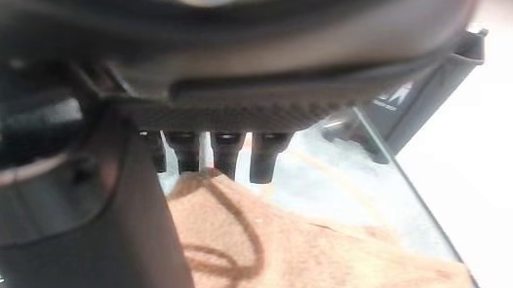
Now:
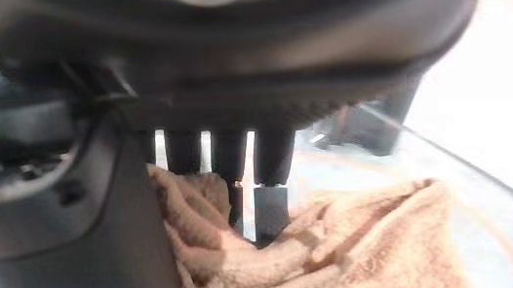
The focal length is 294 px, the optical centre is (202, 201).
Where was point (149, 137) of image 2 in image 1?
on the gripper
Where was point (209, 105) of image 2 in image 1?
on the gripper
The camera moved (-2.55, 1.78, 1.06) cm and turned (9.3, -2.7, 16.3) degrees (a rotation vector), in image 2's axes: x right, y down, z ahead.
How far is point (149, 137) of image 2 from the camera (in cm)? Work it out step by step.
In image 1: it moves with the camera, so can't triangulate
Depth ≈ 10.6 cm
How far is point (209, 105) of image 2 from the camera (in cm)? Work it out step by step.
In image 1: it moves with the camera, so can't triangulate
Depth ≈ 6.3 cm
